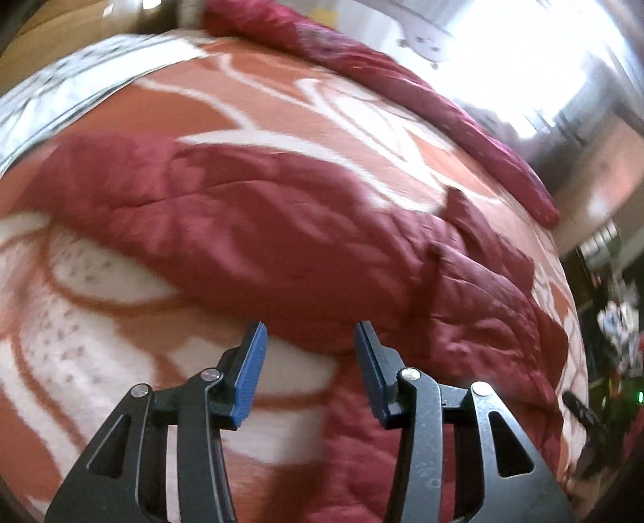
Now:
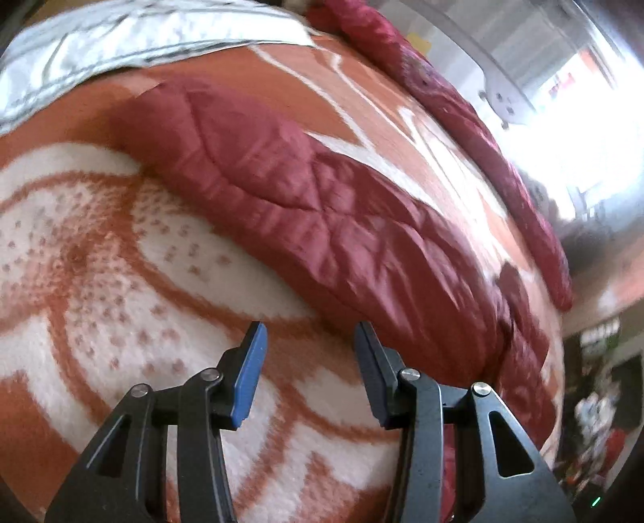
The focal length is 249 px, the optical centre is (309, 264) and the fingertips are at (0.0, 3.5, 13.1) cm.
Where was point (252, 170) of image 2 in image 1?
[110, 189]
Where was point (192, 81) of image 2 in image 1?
[74, 137]
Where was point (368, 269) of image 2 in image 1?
[207, 232]
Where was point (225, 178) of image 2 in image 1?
[93, 203]
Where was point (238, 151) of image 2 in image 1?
[102, 179]
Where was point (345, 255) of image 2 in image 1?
[183, 227]
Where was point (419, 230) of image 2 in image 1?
[271, 180]
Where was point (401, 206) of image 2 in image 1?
[248, 166]
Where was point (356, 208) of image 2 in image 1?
[202, 183]
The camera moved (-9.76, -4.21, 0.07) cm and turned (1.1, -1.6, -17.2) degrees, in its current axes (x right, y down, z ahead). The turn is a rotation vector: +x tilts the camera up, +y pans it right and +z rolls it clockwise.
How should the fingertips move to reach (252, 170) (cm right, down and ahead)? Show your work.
Same point in image 1: (110, 189)
Lens distortion: too large to triangulate
Depth ≈ 16.0 cm
Right of the camera ≈ -3.9 cm
Down from the camera ≈ -6.5 cm
Offset = (right, down, depth) - fingertips = (-3.9, -6.5, 16.0) - (0.0, 3.5, 13.1) = (-3.9, -10.0, 2.9) cm
Would the fingertips close on that exact spot? no
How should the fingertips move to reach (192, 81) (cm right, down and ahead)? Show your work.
Same point in image 1: (74, 137)
Lens distortion: too large to triangulate
Depth ≈ 16.3 cm
Right of the camera ≈ -10.8 cm
Down from the camera ≈ -16.8 cm
Offset = (right, down, depth) - fingertips = (-10.8, -16.8, 16.3) - (0.0, 3.5, 13.1) = (-10.8, -20.3, 3.2) cm
Would the fingertips close on that exact spot? no
